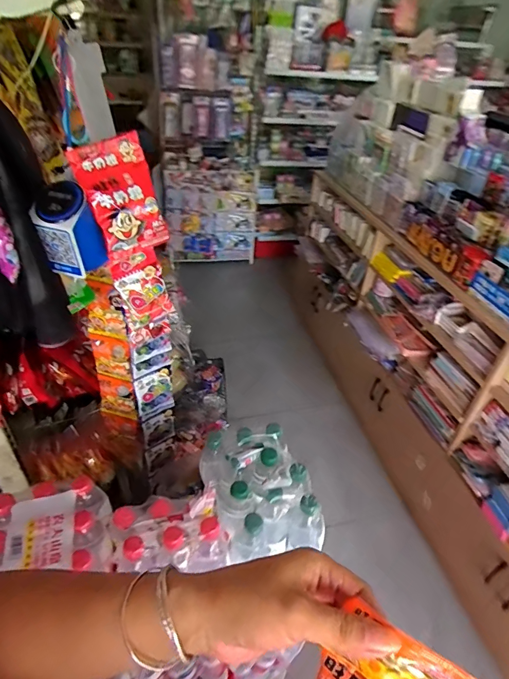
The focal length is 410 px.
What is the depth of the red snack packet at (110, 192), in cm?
62.9
